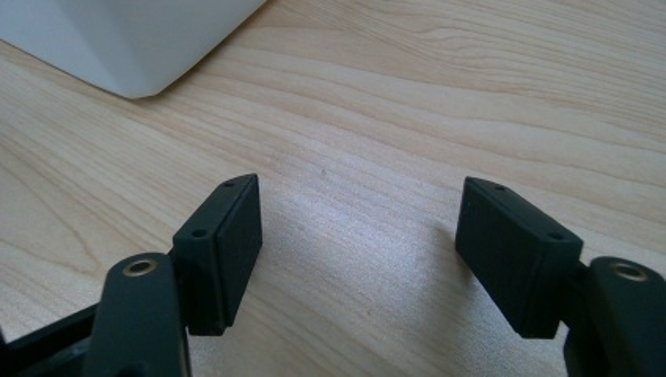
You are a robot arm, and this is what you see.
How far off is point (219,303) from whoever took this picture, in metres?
Around 0.066 metres.
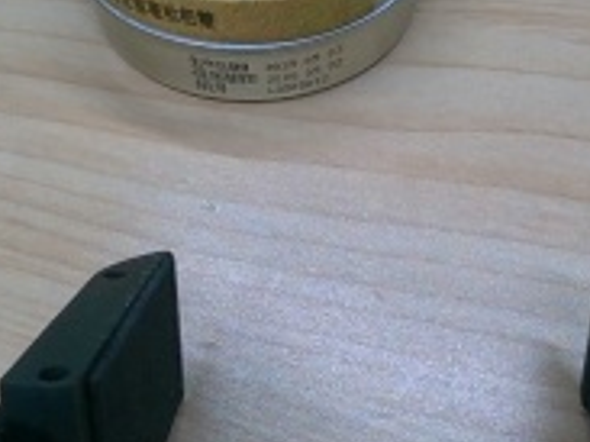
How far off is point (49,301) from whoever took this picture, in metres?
Around 0.116 metres.
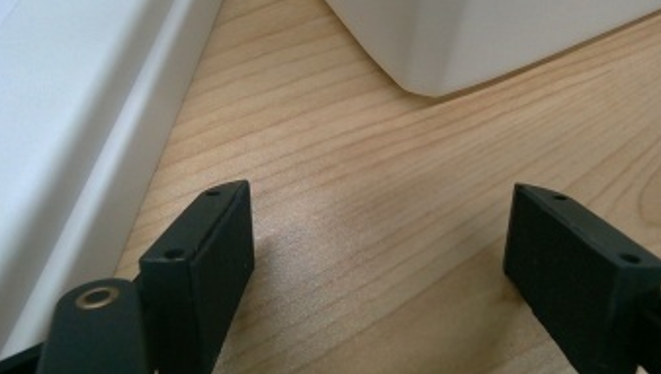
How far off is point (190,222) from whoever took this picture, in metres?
Around 0.076 metres.
